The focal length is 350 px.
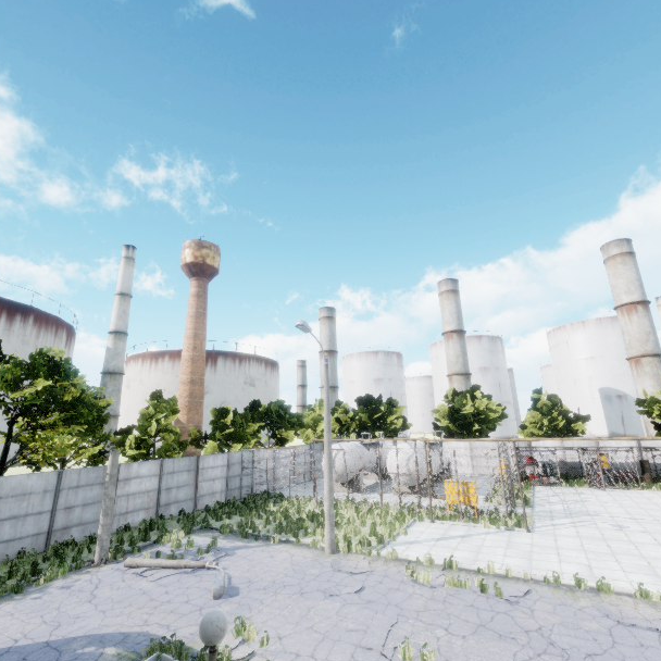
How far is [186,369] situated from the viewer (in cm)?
6495

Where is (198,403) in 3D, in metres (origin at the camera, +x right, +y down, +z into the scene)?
(-24.25, 13.79, 64.18)

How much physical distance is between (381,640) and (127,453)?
2367 cm

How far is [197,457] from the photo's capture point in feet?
82.7

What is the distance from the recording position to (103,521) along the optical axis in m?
15.4

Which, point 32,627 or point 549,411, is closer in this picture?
point 32,627

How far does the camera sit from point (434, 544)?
52.8ft

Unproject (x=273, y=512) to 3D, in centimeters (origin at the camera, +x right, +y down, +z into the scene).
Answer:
(-370, 1194, 2249)

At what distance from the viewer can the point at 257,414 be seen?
37.3m

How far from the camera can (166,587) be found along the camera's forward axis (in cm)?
1258

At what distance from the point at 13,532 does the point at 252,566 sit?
11.5 metres

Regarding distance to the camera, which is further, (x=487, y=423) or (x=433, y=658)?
(x=487, y=423)

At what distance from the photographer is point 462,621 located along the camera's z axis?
971 cm

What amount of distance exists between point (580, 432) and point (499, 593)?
3289 centimetres

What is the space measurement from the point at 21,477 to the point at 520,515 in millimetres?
26542

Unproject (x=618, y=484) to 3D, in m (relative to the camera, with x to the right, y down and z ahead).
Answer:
(23.29, 12.57, 27.57)

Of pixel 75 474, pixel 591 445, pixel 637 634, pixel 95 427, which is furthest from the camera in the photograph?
pixel 591 445

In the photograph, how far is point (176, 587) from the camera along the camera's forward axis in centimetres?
1255

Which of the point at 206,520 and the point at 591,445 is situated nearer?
the point at 206,520

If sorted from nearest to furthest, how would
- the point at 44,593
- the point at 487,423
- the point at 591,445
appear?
the point at 44,593 < the point at 591,445 < the point at 487,423

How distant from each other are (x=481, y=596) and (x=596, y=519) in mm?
13105

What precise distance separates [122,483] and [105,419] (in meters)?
4.37

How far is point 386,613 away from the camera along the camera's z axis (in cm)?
1026
